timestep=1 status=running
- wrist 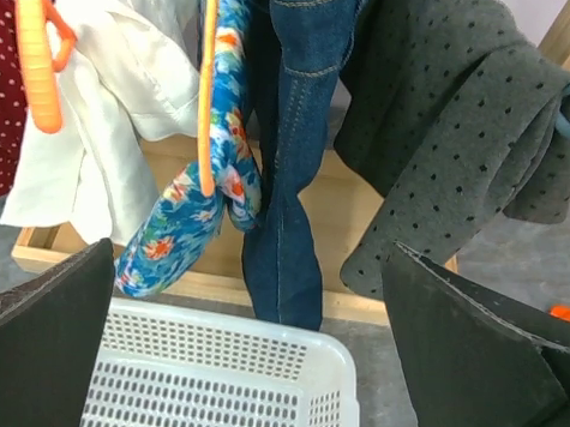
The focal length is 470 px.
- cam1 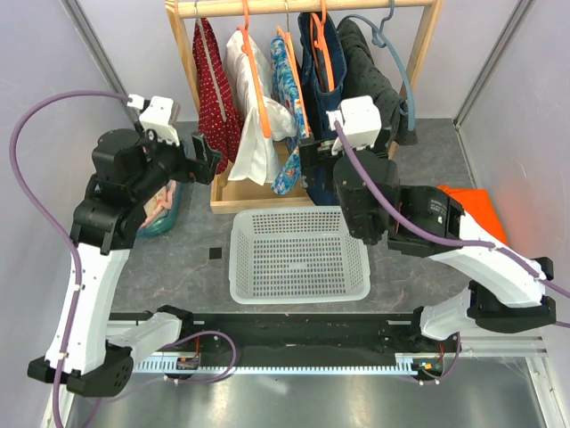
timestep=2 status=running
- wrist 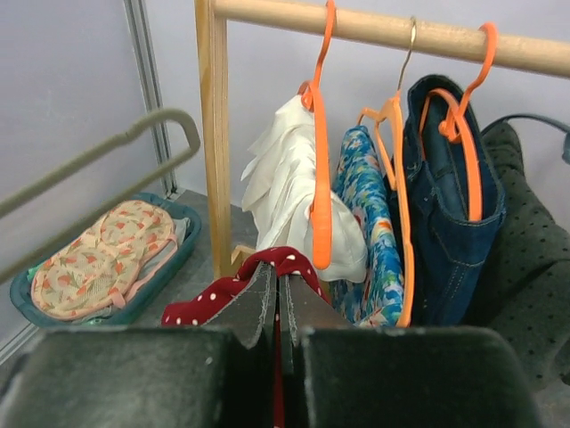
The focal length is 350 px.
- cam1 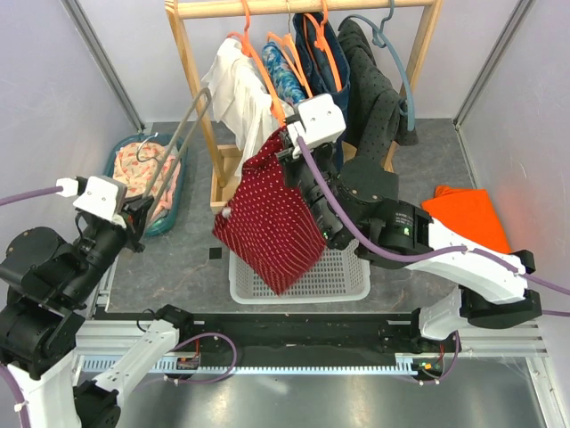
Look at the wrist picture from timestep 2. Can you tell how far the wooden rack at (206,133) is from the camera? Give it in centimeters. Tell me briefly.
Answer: It's 47.3 centimetres away.
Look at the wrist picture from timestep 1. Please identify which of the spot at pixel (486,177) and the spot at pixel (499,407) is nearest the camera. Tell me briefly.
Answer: It looks like the spot at pixel (499,407) is nearer.
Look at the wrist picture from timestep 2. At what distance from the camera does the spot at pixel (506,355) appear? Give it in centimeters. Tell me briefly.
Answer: About 3.4 centimetres from the camera.
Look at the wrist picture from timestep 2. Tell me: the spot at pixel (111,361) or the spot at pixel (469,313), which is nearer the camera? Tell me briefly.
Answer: The nearer one is the spot at pixel (111,361).
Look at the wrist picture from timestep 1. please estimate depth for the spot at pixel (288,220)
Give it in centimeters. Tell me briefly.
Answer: 33.0 centimetres.
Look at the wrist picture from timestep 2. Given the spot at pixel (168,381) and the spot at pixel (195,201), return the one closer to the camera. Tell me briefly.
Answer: Should be the spot at pixel (168,381).
